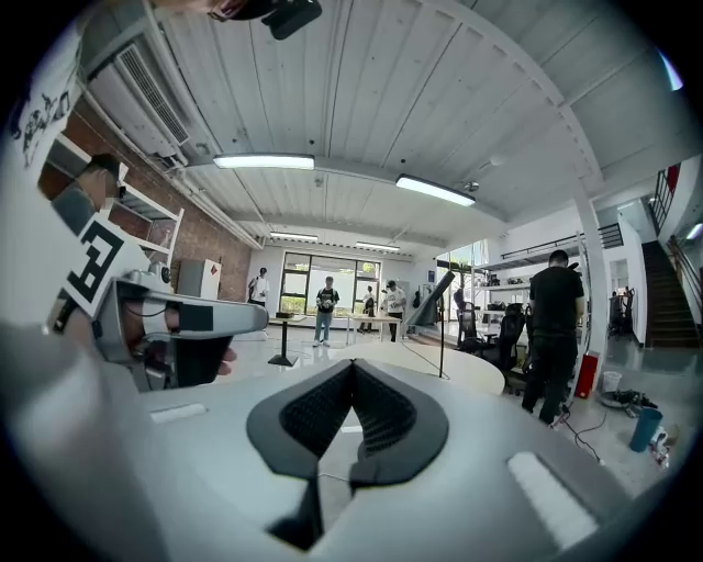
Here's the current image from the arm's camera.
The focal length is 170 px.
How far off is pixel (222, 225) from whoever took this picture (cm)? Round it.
278
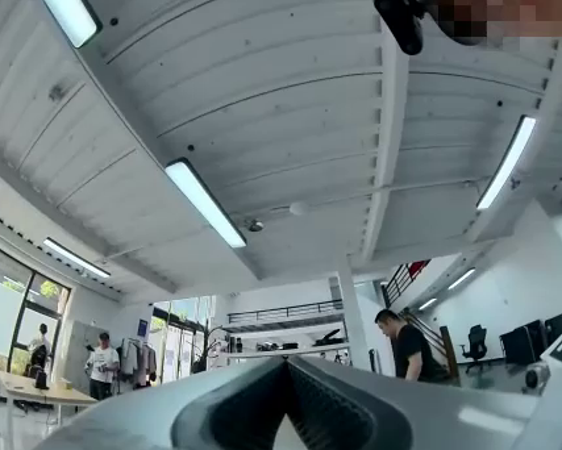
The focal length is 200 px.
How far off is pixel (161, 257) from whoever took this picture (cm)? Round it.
242
